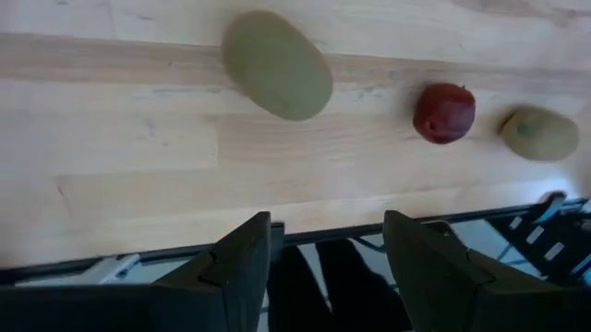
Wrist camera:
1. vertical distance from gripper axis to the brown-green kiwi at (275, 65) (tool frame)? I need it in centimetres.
Up by 5.3 centimeters
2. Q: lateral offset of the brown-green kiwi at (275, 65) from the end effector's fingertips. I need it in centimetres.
Left by 2.2 centimeters
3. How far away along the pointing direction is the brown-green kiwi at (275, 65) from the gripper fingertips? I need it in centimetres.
7.1 centimeters
